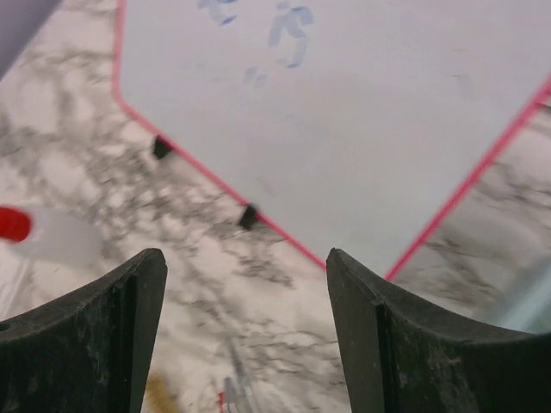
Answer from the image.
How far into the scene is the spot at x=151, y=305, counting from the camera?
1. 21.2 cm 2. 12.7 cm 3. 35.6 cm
2
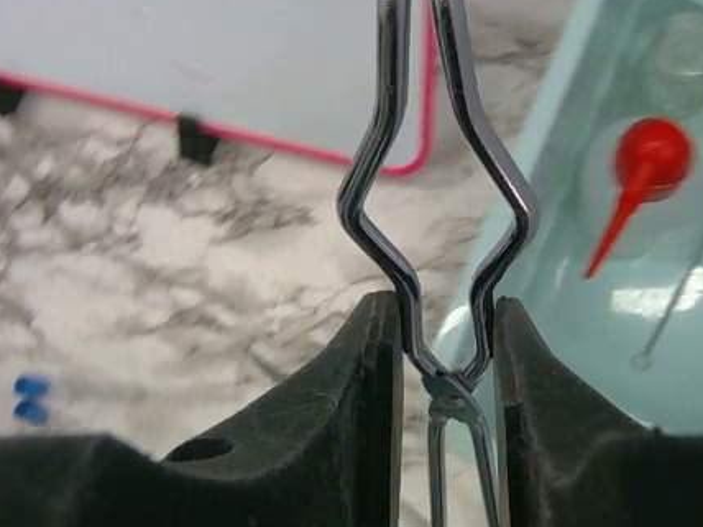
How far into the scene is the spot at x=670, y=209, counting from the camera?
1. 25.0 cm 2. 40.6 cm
2
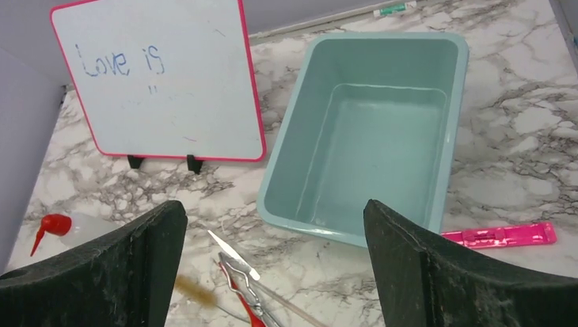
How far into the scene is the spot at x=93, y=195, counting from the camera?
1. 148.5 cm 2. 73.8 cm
2
